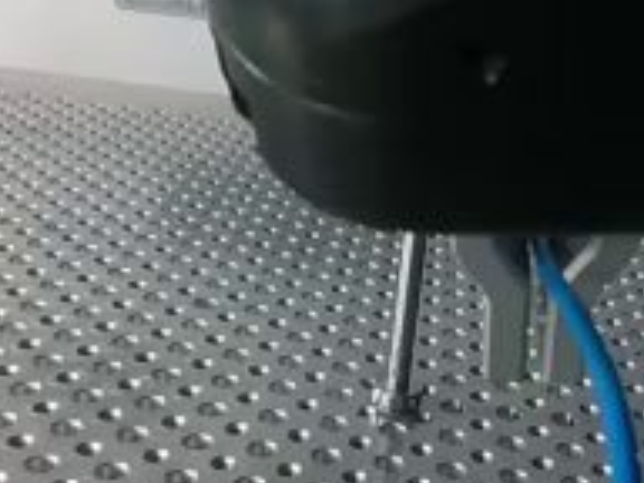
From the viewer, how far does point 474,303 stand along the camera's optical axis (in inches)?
17.22

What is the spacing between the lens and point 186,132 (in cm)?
64.1

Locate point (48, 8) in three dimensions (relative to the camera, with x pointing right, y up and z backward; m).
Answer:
(-0.296, 0.254, -1.199)

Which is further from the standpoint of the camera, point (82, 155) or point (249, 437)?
point (82, 155)

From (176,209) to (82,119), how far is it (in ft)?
0.53

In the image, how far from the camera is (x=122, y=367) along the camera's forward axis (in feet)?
1.19

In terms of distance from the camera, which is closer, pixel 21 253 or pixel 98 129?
pixel 21 253

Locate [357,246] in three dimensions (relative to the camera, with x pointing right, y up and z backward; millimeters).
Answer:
(17, -2, -489)

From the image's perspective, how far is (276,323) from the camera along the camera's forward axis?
40.7cm

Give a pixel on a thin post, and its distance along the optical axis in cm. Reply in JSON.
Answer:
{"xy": [404, 330], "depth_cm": 33.9}

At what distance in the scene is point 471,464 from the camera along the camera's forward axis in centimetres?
31.8

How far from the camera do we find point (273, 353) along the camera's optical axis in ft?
1.25

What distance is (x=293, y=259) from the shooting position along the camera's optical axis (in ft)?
1.53

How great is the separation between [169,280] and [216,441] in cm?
12.6

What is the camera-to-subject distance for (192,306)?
0.41m

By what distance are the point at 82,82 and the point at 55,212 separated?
255 millimetres

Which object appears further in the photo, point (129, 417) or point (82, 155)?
point (82, 155)

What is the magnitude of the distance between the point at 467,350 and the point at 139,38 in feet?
2.90
